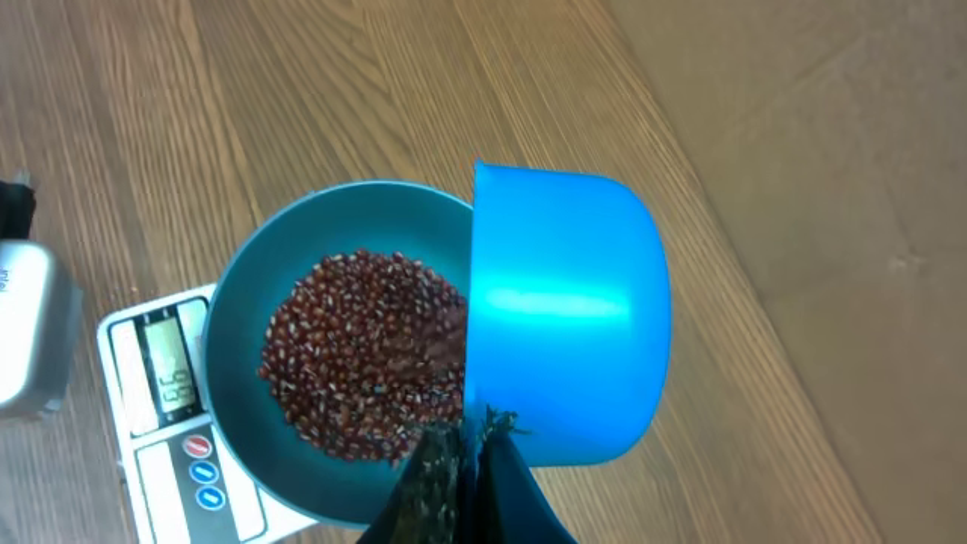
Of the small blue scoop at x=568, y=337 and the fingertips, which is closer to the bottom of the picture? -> the fingertips
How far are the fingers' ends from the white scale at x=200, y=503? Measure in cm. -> approximately 24.7 cm
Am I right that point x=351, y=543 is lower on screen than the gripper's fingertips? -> yes
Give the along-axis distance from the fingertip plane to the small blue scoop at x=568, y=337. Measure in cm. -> approximately 1.0 cm
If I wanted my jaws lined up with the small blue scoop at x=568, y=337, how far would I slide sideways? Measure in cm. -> right 1.8 cm
